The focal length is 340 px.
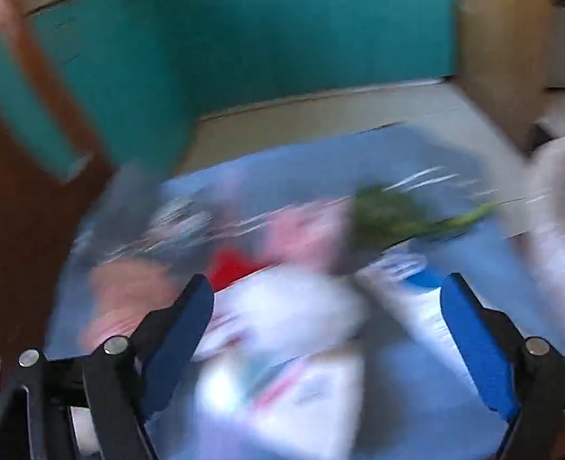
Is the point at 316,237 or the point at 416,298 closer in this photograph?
the point at 416,298

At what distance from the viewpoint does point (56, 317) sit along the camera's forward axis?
0.31m

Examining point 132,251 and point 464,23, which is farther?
point 464,23

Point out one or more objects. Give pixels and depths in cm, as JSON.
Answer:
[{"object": "pink bag", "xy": [301, 231], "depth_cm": 25.4}, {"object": "blue cloth", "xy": [448, 390], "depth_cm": 18.7}]

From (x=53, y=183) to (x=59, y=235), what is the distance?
56 mm

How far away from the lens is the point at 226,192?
1.301 feet

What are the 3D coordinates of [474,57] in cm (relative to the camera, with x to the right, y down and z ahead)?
(81.0, -72.3, 111.7)

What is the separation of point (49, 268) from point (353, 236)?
0.947 ft

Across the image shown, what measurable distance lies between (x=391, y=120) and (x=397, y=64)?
34.8 centimetres

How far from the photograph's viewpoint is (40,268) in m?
0.25

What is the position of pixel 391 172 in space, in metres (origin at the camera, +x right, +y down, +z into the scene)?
(0.118, -0.061, 0.347)

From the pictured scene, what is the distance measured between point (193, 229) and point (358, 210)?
156 mm

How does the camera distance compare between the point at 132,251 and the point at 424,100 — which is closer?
the point at 132,251

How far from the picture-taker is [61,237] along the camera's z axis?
287 mm

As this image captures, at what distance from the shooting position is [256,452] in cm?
19.5

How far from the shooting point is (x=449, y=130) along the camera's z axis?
1.14 metres

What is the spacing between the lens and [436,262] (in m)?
0.26

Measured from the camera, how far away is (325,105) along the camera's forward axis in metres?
1.46
